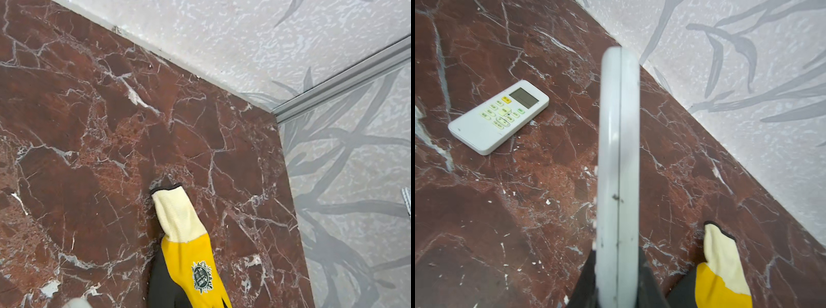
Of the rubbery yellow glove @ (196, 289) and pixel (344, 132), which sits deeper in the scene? pixel (344, 132)
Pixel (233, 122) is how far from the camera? 664 mm
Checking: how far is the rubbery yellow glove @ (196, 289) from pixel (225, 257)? 119 mm
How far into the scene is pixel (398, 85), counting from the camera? 737 mm
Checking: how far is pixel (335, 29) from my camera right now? 668 mm
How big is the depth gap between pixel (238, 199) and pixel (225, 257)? 82 mm
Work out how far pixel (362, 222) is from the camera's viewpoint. 711 mm
